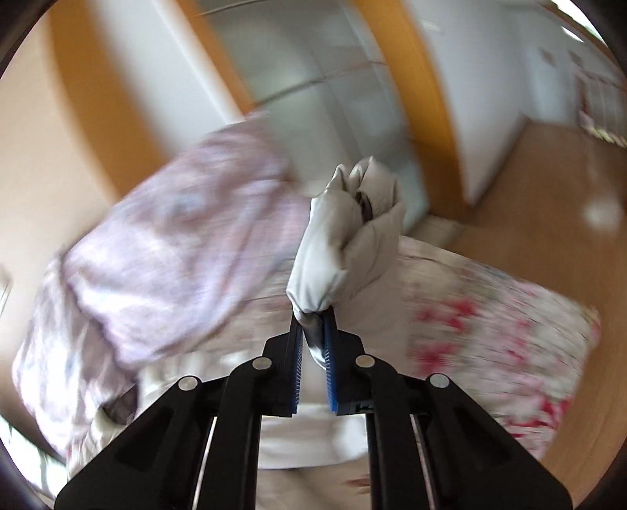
Distance from point column 452, row 356 to point column 437, row 93? (Unit: m)
1.20 m
Distance from point column 222, row 141 to point column 505, row 173? (Unit: m)
1.91 m
Distance from point column 298, row 201 to point column 388, row 71? (Unit: m)
1.10 m
How far back from the lens is point column 388, row 71? (Unit: m)
0.97 m
Which would the camera see as farther away: point column 222, row 141 or point column 505, row 173?
Point column 505, row 173
Estimate depth: point column 452, row 356. (Unit: m)
0.19 m
distance camera point column 437, row 93
(Unit: m)
0.86 m
